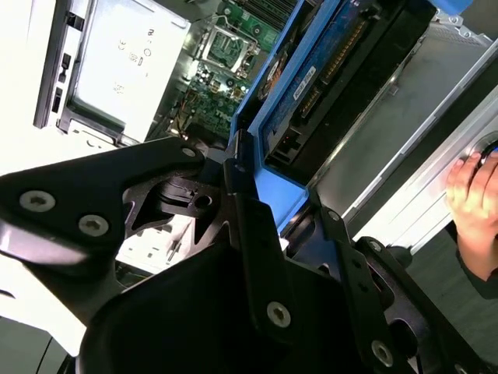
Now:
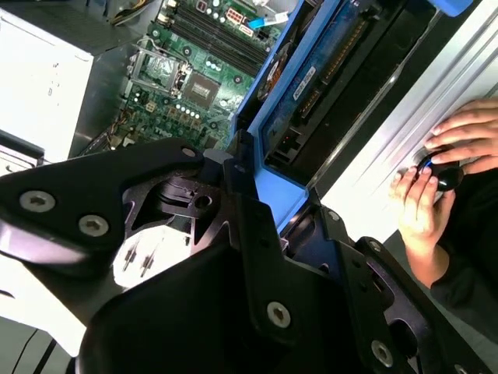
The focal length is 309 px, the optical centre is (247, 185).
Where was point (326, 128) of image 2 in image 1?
moved
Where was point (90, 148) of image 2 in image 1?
[158, 128]
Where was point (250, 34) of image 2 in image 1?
hidden
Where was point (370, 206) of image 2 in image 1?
[427, 195]
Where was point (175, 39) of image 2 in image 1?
[246, 17]
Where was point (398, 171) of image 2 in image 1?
[460, 158]
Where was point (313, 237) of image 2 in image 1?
on the gripper
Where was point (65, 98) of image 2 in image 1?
[155, 68]
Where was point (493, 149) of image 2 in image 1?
out of view
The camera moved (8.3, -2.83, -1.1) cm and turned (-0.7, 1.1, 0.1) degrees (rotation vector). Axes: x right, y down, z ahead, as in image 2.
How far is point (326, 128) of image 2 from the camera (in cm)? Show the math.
Match in image 1: it moved, so can't triangulate
Depth ≈ 13.5 cm
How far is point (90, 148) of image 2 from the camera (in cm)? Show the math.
Match in image 1: (158, 128)
Lens distortion: small
Without the rotation = (158, 128) rotated by (0.7, -1.1, -0.1) degrees = (151, 124)
Disparity in x = 151 − 90 = 61 px
Pixels from centre = 151 − 247 = -96 px
Depth = (focal length × move right − pixels from centre × move ahead) / disparity = (309 × 8.3 − (-96) × (-1.1)) / 61 = (2564.7 − 105.6) / 61 = 2459.1 / 61 = 40.3 cm
